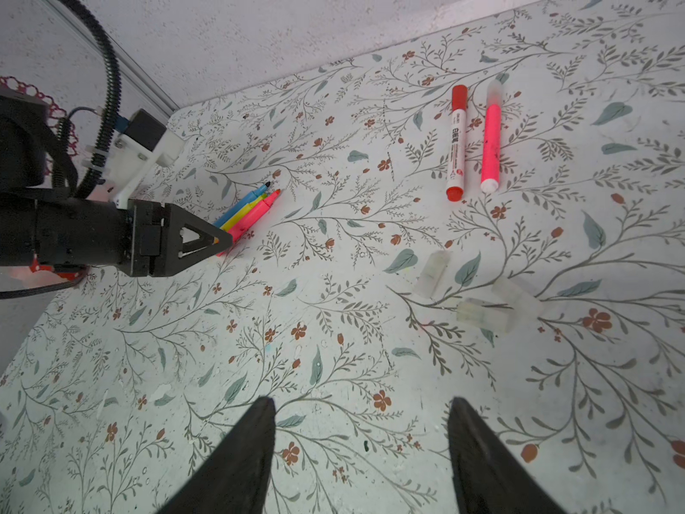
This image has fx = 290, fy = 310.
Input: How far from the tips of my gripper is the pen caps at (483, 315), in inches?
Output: 6.1 inches.
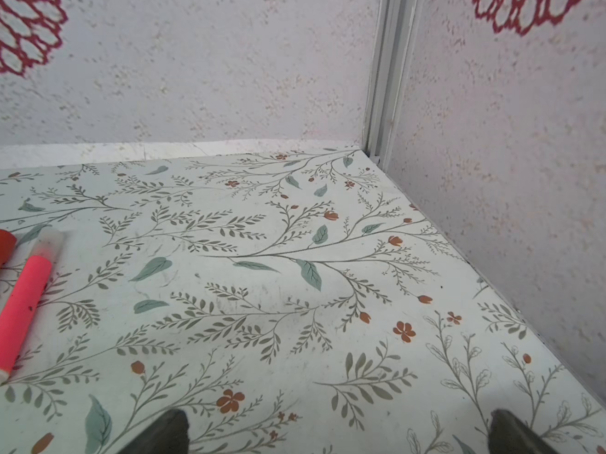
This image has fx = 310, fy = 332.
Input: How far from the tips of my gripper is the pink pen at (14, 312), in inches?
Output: 9.2 inches.
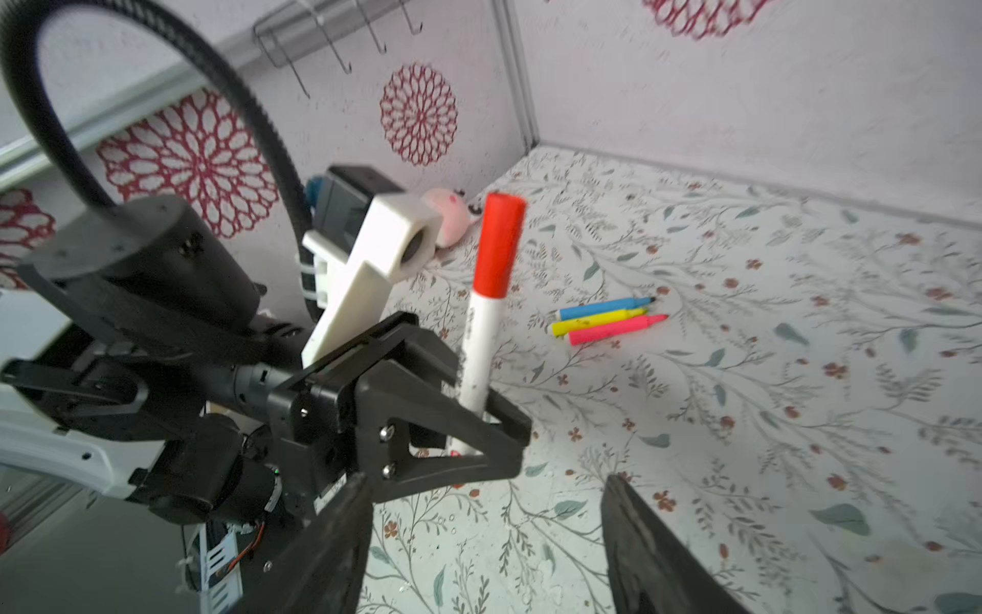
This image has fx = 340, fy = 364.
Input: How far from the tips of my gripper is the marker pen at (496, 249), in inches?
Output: 3.1 inches.
